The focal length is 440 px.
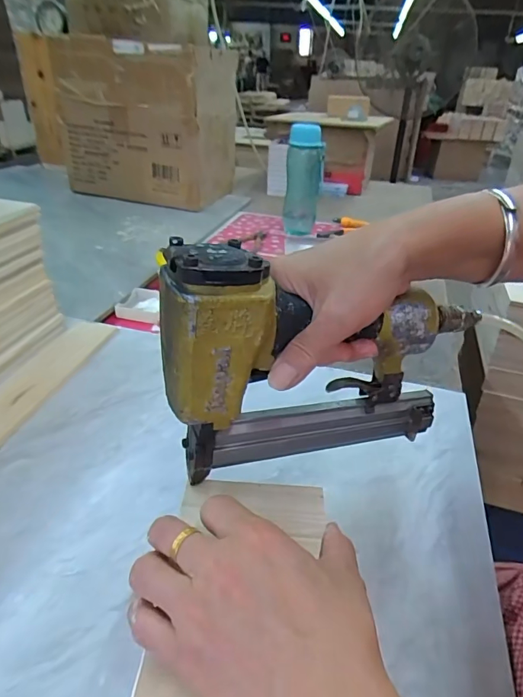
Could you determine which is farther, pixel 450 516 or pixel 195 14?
pixel 195 14

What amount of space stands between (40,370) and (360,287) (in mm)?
428

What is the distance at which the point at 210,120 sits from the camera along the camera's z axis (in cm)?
112.2

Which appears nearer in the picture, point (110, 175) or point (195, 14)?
point (110, 175)

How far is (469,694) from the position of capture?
0.27 m

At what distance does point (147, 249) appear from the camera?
0.90 meters

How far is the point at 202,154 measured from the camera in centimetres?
112.7

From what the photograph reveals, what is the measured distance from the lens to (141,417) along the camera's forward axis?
47.3 cm

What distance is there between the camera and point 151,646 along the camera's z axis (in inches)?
8.88

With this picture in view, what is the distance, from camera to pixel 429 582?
339mm

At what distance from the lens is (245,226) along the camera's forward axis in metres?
1.10

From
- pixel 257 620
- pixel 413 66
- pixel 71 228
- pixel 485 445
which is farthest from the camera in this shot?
pixel 413 66

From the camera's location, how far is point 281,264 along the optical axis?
28.9 centimetres

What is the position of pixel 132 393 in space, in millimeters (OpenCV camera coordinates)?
(-145, 51, 504)

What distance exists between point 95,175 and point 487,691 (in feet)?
4.12

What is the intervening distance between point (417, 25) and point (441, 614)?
2.41 m

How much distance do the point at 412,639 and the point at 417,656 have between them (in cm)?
1.1

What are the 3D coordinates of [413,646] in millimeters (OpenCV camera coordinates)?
(102, 199, 296)

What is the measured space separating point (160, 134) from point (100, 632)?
104.7cm

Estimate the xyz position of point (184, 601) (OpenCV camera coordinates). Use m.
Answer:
(-0.038, 0.126, 0.224)

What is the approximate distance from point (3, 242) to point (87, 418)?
0.764 ft

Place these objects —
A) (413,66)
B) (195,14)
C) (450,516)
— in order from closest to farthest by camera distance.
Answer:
(450,516)
(195,14)
(413,66)

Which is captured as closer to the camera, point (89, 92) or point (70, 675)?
point (70, 675)
